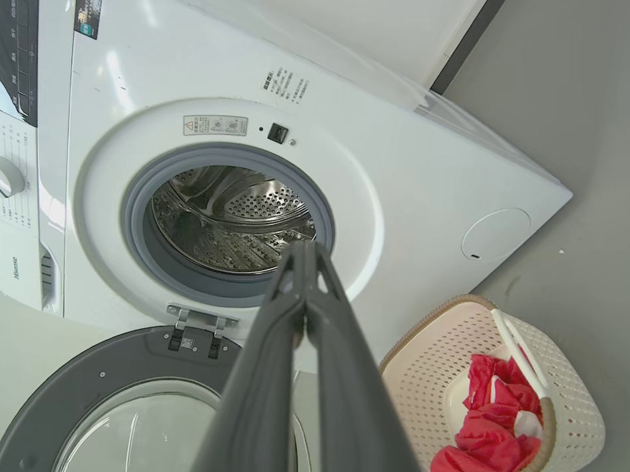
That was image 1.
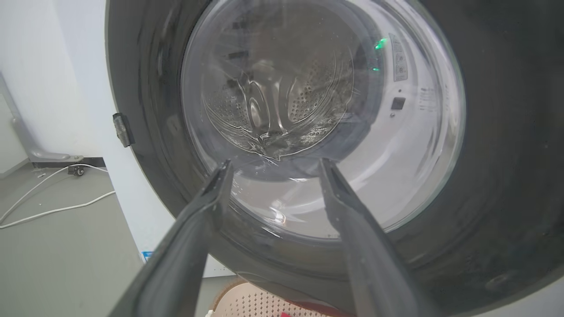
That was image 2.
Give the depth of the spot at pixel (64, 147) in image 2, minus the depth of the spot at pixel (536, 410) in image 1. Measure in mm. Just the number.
464
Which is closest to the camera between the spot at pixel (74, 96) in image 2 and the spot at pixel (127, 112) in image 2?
spot at pixel (127, 112) in image 2
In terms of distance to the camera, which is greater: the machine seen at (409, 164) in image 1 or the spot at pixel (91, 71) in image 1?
machine seen at (409, 164) in image 1
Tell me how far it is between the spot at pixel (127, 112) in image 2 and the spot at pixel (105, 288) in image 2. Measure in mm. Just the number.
531
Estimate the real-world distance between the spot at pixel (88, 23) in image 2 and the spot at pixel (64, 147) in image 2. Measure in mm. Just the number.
975
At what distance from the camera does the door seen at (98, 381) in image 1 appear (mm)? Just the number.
518
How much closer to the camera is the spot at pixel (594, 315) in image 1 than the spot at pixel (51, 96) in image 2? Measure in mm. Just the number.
325
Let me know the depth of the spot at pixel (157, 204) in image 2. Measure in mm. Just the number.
410
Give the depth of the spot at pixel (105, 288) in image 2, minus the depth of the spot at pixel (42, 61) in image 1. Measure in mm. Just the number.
188
